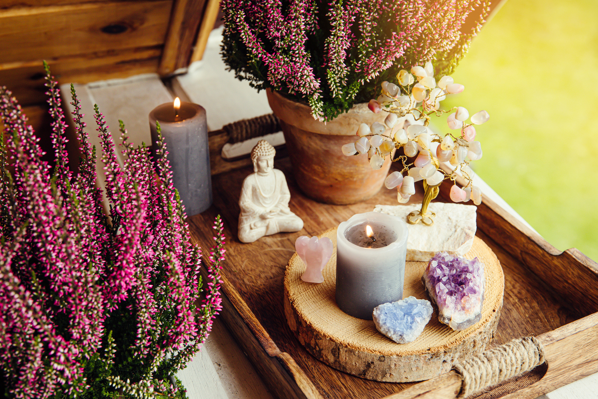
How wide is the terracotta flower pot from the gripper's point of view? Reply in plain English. Roughly 17 centimeters.
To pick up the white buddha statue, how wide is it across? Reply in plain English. Looks like 6 centimeters.
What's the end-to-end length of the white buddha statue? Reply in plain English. I'd say 10 centimeters.
